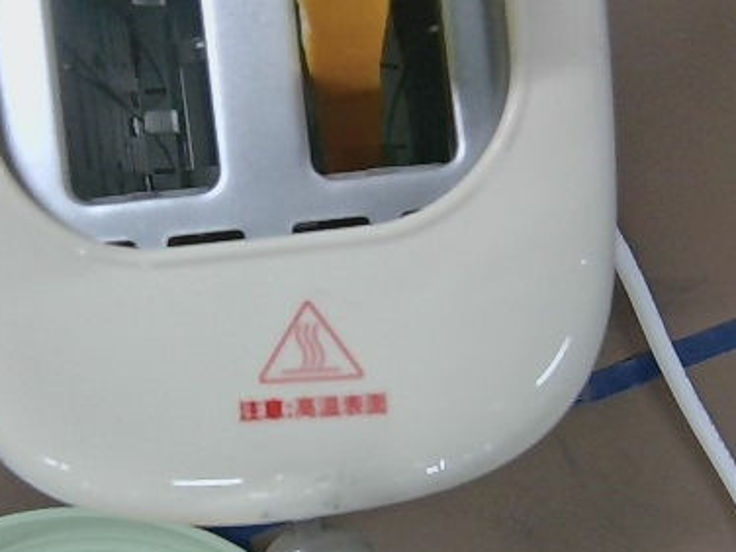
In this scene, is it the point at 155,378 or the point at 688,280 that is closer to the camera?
the point at 155,378

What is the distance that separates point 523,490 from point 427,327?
0.579 ft

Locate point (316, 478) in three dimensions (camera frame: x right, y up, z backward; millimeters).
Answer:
(-9, -35, -154)

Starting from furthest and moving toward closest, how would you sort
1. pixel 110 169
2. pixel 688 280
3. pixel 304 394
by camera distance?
pixel 688 280 > pixel 110 169 > pixel 304 394

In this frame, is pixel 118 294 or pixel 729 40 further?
pixel 729 40

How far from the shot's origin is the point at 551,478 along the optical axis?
0.31 m

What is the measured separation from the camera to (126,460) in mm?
154

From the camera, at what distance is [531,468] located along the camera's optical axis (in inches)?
12.32

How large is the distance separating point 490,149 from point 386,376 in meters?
0.04

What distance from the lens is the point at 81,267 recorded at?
0.506ft

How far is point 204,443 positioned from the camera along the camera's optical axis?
153 millimetres

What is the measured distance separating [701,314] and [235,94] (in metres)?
0.21

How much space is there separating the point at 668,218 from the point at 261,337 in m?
0.21

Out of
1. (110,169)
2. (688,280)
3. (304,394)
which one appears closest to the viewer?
(304,394)

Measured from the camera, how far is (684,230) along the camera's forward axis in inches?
12.56

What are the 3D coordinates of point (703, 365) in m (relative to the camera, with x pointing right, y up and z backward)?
(0.118, -0.031, -0.317)

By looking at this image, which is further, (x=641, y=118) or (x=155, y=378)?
(x=641, y=118)

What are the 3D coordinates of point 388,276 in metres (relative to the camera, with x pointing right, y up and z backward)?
(0.003, 0.000, -0.155)

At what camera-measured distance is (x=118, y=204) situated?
159mm

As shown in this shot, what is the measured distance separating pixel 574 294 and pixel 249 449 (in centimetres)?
6.2

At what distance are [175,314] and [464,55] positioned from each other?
67 millimetres

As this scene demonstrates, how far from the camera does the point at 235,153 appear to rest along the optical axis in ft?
0.53

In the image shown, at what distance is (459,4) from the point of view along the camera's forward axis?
0.529 ft
